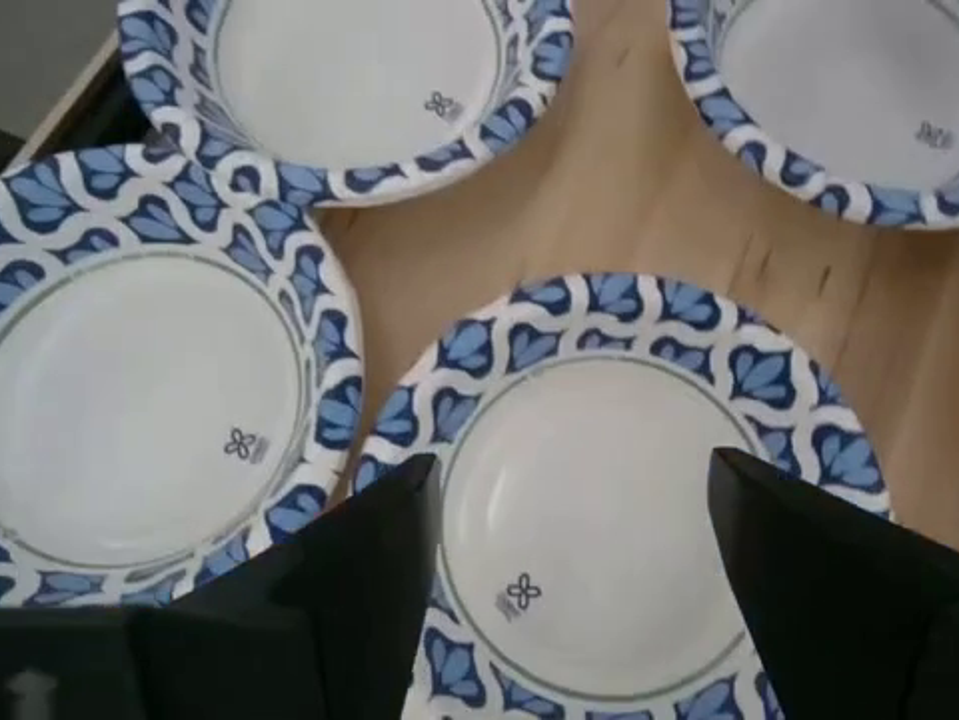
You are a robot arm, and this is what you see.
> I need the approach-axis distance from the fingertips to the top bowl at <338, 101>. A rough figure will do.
9 in
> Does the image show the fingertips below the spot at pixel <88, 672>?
no
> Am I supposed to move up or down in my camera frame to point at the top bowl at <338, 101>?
up
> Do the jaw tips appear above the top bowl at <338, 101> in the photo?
no
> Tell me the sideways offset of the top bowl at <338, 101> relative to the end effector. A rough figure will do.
4 in left
